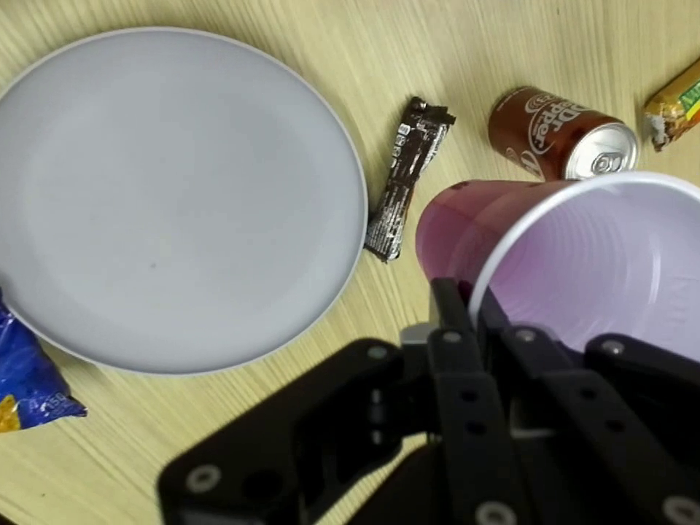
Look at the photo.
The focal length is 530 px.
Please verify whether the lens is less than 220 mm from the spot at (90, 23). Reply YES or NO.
NO
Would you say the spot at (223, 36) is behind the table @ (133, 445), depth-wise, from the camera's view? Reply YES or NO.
NO
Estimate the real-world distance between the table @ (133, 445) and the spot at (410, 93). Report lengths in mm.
It's about 394 mm.
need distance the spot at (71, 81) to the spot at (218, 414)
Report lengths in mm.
Approximately 307 mm.
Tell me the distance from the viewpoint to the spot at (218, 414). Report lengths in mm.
500 mm, roughly.
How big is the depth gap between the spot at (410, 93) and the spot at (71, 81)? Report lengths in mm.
61 mm, approximately.
